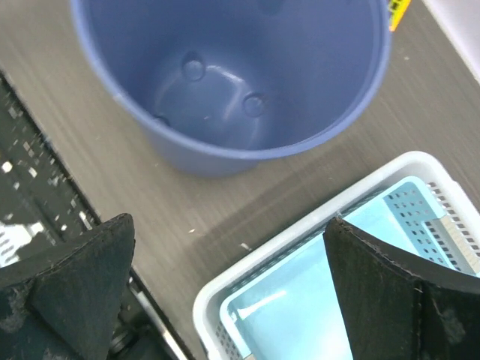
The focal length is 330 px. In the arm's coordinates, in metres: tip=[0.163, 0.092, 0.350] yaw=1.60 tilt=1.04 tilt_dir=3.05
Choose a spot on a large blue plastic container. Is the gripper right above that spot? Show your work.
Large blue plastic container: at (242, 78)
Where the gripper would land: (186, 232)
Error right in the image ≈ 0.084 m
Error up in the image ≈ 0.245 m
Image right, in the arm's axes = (cos(yaw), sin(yaw)) = (cos(1.60), sin(1.60)) = (-0.029, 1.000)
Image up, in the arm's axes = (-sin(yaw), cos(yaw)) = (-1.000, -0.029)
Move = error right · image right + error up · image up = 0.084 · (-0.029, 1.000) + 0.245 · (-1.000, -0.029) = (-0.247, 0.077) m
Goal = tip + move = (0.163, 0.092) + (-0.247, 0.077) = (-0.084, 0.169) m
Distance to move = √((-0.247)² + 0.077²) = 0.259 m
Lined up (within 0.02 m)? 0.259 ≥ 0.02, so no
